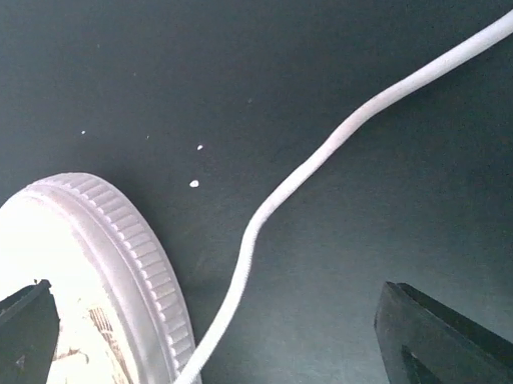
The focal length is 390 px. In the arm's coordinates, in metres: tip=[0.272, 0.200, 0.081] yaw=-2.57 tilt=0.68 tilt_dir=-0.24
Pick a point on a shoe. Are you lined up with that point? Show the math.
Shoe: at (70, 232)
Where the gripper would land if lowered vertically: (305, 254)
Gap right in the picture ≈ -0.088 m
Gap up in the picture ≈ 0.008 m
Picture right, in the arm's axes = (cos(yaw), sin(yaw)) = (cos(-2.57), sin(-2.57)) = (-0.841, -0.541)
Picture up, in the arm's axes = (-sin(yaw), cos(yaw)) = (0.541, -0.841)
Move = gap right · picture right + gap up · picture up = -0.088 · (-0.841, -0.541) + 0.008 · (0.541, -0.841) = (0.078, 0.041) m
Target = tip + move = (0.272, 0.200) + (0.078, 0.041) = (0.350, 0.241) m
Distance to move = √(0.078² + 0.041²) = 0.088 m
Lined up (within 0.02 m)? 0.088 ≥ 0.02, so no
